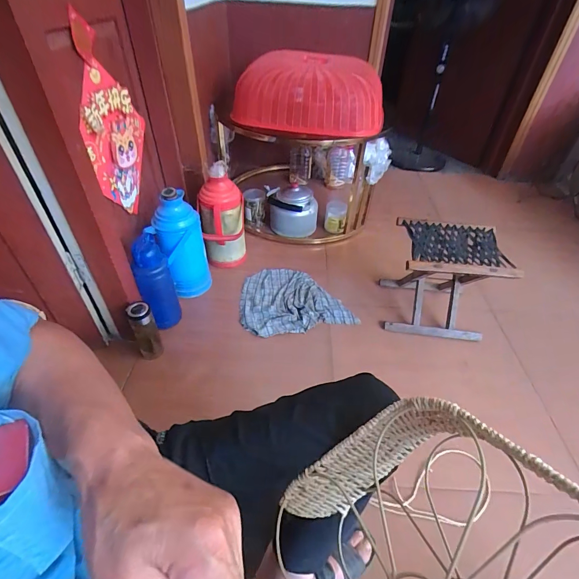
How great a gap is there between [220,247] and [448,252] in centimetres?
77.3

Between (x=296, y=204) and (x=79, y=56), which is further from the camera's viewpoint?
(x=296, y=204)

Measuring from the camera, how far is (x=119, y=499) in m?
0.207

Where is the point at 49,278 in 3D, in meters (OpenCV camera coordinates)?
(-0.579, -0.028, 0.835)

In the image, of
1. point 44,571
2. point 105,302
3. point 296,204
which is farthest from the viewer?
point 296,204

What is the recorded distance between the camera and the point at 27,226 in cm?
75.1

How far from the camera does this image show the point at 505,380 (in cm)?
105.5

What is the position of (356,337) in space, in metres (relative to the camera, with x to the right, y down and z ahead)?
(0.226, 0.160, 1.138)

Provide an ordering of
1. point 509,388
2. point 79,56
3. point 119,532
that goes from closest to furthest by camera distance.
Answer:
1. point 119,532
2. point 79,56
3. point 509,388

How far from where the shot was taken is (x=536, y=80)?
1.831 metres

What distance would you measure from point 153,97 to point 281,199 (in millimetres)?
550

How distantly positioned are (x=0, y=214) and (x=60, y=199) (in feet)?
0.376

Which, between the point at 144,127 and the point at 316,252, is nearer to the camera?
the point at 144,127

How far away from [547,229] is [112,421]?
1.832 m

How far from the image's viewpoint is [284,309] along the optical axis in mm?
1172

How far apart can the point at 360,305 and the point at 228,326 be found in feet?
1.554

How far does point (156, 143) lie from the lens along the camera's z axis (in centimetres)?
114.6

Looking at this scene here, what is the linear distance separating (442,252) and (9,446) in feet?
3.361

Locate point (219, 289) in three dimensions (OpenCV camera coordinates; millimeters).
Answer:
(-252, -1, 1234)

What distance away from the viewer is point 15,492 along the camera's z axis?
21.4 centimetres

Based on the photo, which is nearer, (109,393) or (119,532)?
(119,532)

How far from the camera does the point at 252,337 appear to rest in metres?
1.092

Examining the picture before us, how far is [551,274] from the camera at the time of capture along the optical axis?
4.389 feet
